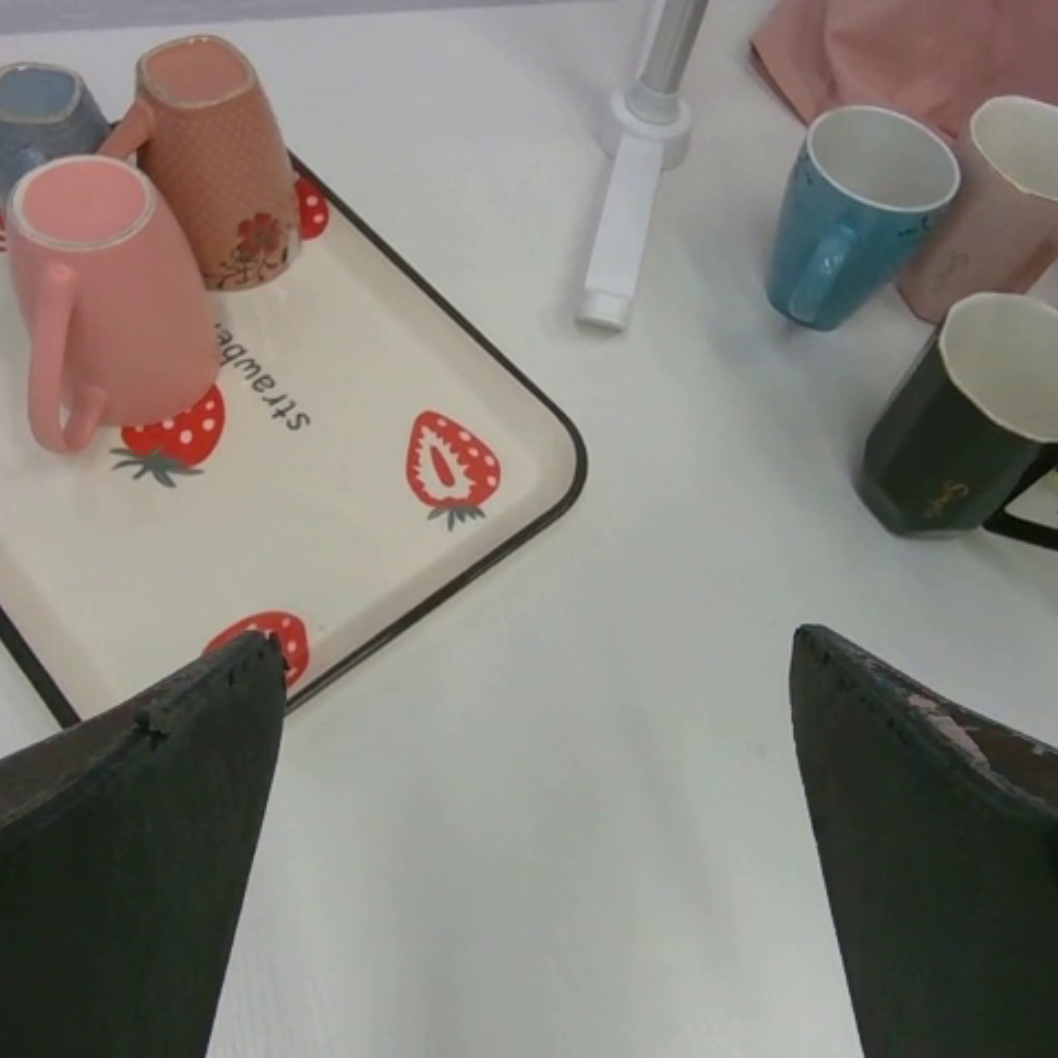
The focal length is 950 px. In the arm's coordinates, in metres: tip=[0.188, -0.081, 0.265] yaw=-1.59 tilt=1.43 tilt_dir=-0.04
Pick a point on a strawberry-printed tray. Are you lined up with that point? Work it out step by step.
Strawberry-printed tray: pixel (294, 516)
Going straight down, the gripper lands at: (456, 924)
Error right in the image ≈ -0.083 m
Error up in the image ≈ 0.176 m
Image right, in the arm's axes = (cos(yaw), sin(yaw)) = (cos(-1.59), sin(-1.59)) = (-0.019, -1.000)
Image up, in the arm's axes = (-sin(yaw), cos(yaw)) = (1.000, -0.019)
Move = error right × image right + error up × image up = -0.083 × (-0.019, -1.000) + 0.176 × (1.000, -0.019) = (0.178, 0.080) m
Target = tip + move = (0.188, -0.081) + (0.178, 0.080) = (0.366, -0.001) m
Length of the move = √(0.178² + 0.080²) = 0.195 m
Lined up (within 0.02 m)? 0.195 ≥ 0.02, so no
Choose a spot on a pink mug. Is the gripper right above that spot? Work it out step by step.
Pink mug: pixel (106, 274)
Going straight down, the gripper lands at: (456, 924)
Error right in the image ≈ -0.157 m
Error up in the image ≈ 0.231 m
Image right, in the arm's axes = (cos(yaw), sin(yaw)) = (cos(-1.59), sin(-1.59)) = (-0.019, -1.000)
Image up, in the arm's axes = (-sin(yaw), cos(yaw)) = (1.000, -0.019)
Move = error right × image right + error up × image up = -0.157 × (-0.019, -1.000) + 0.231 × (1.000, -0.019) = (0.234, 0.153) m
Target = tip + move = (0.188, -0.081) + (0.234, 0.153) = (0.422, 0.072) m
Length of the move = √(0.234² + 0.153²) = 0.280 m
Lined up (within 0.02 m)? 0.280 ≥ 0.02, so no
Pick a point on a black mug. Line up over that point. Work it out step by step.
Black mug: pixel (1008, 380)
Going straight down, the gripper lands at: (456, 924)
Error right in the image ≈ 0.252 m
Error up in the image ≈ 0.236 m
Image right, in the arm's axes = (cos(yaw), sin(yaw)) = (cos(-1.59), sin(-1.59)) = (-0.019, -1.000)
Image up, in the arm's axes = (-sin(yaw), cos(yaw)) = (1.000, -0.019)
Move = error right × image right + error up × image up = 0.252 × (-0.019, -1.000) + 0.236 × (1.000, -0.019) = (0.231, -0.256) m
Target = tip + move = (0.188, -0.081) + (0.231, -0.256) = (0.419, -0.337) m
Length of the move = √(0.231² + (-0.256)²) = 0.345 m
Lined up to begin with (within 0.02 m)? 0.345 ≥ 0.02, so no
